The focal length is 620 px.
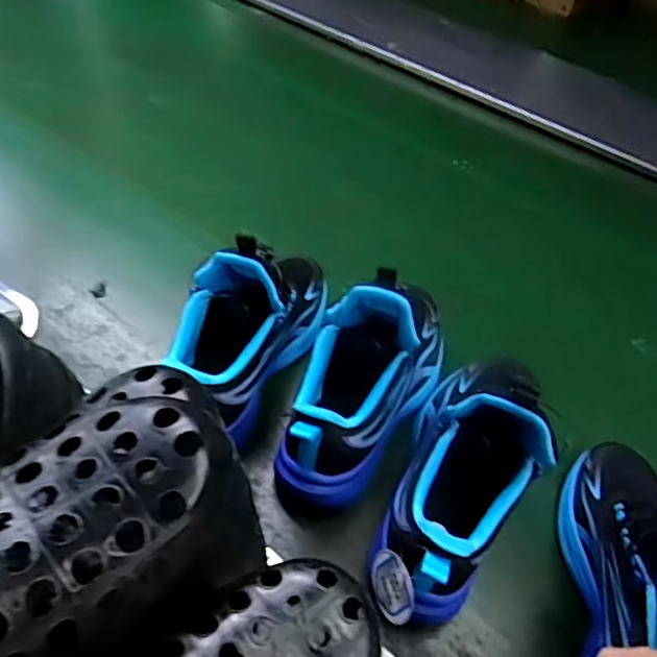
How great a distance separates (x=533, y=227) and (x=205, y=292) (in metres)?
0.517

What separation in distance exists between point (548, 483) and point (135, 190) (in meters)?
0.622

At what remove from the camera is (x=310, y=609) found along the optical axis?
0.249 m

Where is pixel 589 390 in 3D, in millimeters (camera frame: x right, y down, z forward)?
(279, 66, 660)

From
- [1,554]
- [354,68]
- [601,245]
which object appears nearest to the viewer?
[1,554]

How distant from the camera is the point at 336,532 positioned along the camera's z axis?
0.511 metres

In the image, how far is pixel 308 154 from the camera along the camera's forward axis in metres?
0.962

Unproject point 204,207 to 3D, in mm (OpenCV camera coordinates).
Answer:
(-164, -162, 821)

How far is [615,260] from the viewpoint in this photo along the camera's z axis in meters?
0.795

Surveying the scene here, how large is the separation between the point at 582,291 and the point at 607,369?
128mm

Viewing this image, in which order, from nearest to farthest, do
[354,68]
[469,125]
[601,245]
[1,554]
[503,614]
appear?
1. [1,554]
2. [503,614]
3. [601,245]
4. [469,125]
5. [354,68]

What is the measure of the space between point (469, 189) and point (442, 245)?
0.413 ft

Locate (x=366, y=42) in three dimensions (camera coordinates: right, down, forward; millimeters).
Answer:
(71, -534, 1150)

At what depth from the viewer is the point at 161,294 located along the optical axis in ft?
2.220

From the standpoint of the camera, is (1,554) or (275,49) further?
(275,49)

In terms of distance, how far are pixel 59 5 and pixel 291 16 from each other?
985 millimetres

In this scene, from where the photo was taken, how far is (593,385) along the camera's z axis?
66.3 cm

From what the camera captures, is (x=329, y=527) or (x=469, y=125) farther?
(x=469, y=125)

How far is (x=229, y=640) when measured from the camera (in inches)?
9.13

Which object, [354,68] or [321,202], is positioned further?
[354,68]

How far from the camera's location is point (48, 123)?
0.947 m

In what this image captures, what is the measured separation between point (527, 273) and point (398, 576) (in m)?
0.490

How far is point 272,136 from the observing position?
1.042m
